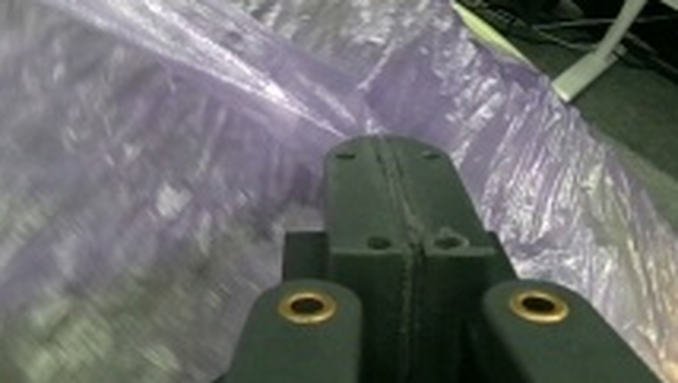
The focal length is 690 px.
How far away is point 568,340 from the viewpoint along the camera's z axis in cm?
6.6

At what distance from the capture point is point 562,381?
0.060 m

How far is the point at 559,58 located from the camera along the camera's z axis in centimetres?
190.6

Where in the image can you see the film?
[45, 77]

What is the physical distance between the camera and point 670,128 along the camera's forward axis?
183.0 centimetres

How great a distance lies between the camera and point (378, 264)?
0.256 feet

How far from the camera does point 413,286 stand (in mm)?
79

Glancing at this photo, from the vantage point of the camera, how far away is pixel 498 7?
1983 millimetres

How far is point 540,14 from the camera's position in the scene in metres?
1.761
